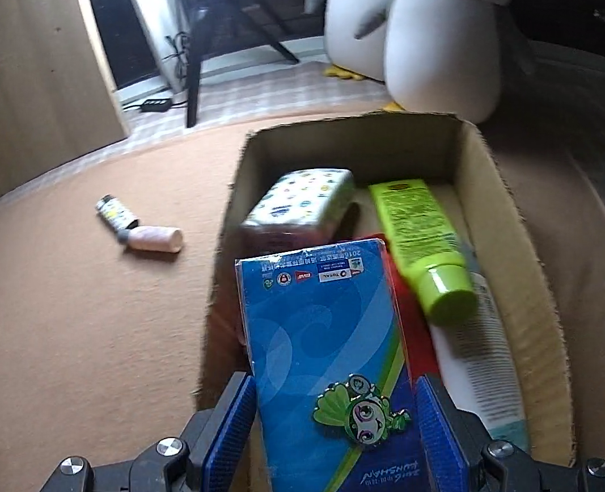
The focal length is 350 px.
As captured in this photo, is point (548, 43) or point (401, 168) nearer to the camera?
point (401, 168)

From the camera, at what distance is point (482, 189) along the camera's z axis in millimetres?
218

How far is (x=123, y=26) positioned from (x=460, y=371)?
0.641 meters

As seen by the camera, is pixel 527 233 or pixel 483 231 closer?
pixel 527 233

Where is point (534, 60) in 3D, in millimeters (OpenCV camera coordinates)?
(206, -182, 239)

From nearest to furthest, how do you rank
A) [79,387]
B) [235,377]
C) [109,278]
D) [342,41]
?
[235,377], [79,387], [109,278], [342,41]

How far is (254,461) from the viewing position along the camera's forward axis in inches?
6.93

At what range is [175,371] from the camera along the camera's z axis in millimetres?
225

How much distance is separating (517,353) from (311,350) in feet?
0.422

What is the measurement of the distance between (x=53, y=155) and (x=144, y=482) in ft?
1.939

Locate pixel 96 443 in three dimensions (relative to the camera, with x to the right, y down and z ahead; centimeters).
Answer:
(-16.0, 14.0, 19.9)

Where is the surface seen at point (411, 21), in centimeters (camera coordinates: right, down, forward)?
(8.9, -20.2, 25.3)

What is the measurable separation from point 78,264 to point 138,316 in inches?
4.84

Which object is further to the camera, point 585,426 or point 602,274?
point 602,274

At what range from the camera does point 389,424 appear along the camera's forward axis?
0.105 metres

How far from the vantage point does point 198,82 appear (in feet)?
1.313

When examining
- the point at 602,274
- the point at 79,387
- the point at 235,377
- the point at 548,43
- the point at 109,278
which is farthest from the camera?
the point at 548,43

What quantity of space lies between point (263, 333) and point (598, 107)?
54.3 centimetres

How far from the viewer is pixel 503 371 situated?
152 mm

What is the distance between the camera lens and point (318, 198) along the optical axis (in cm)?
22.3

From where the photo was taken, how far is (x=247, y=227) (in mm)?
227

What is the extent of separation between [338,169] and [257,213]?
7.0cm

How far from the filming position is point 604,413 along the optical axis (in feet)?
0.470
